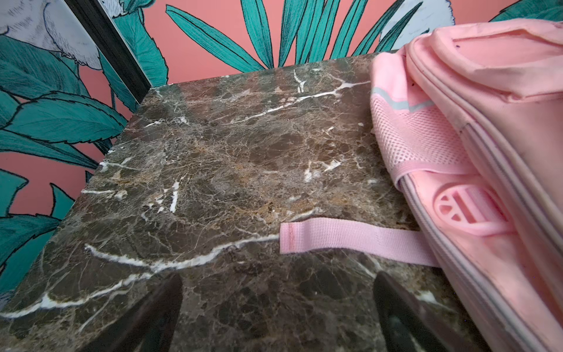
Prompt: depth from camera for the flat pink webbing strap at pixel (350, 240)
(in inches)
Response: 6.5 inches

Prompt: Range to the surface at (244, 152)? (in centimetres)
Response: 24.7 centimetres

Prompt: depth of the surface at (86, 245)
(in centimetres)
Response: 20.0 centimetres

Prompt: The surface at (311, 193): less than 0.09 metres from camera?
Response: no

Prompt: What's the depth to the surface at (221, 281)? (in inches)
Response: 6.4 inches

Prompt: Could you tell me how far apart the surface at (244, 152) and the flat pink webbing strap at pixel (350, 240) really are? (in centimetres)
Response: 15.0 centimetres

